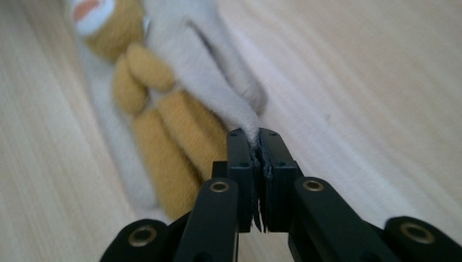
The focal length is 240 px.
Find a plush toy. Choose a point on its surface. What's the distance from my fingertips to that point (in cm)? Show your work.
Where the fingertips would meet: pixel (249, 149), depth: about 11.2 cm
Plush toy: pixel (162, 91), depth: about 13.2 cm
Ahead = object depth - fingertip depth = 13.2 - 11.2 = 2.0 cm
Right of the fingertips: about -4.6 cm
Down from the fingertips: about -3.1 cm
Total distance = sqrt(ahead^2 + right^2 + down^2) = sqrt(2.0^2 + (-4.6)^2 + (-3.1)^2) = 5.9 cm
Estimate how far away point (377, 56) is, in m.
0.169
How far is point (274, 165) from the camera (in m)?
0.077
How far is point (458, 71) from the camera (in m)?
0.165
